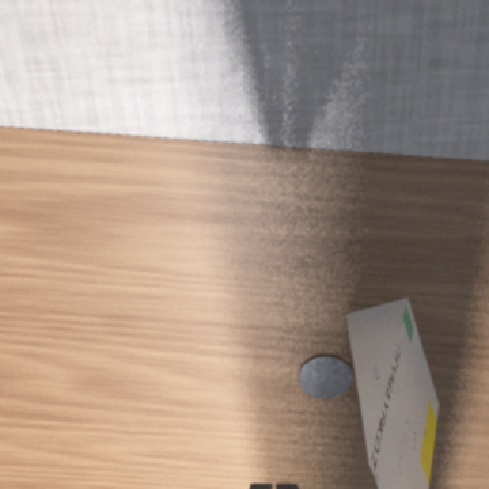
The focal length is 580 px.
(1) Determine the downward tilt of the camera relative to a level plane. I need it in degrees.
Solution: 62
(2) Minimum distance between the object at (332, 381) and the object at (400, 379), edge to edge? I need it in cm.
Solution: 0.6
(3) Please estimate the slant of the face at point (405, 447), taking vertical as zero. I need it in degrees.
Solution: 18
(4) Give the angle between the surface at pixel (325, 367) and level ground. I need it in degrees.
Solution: 0
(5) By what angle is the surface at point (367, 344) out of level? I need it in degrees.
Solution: 90
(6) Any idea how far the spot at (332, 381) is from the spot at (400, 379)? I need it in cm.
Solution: 4.6
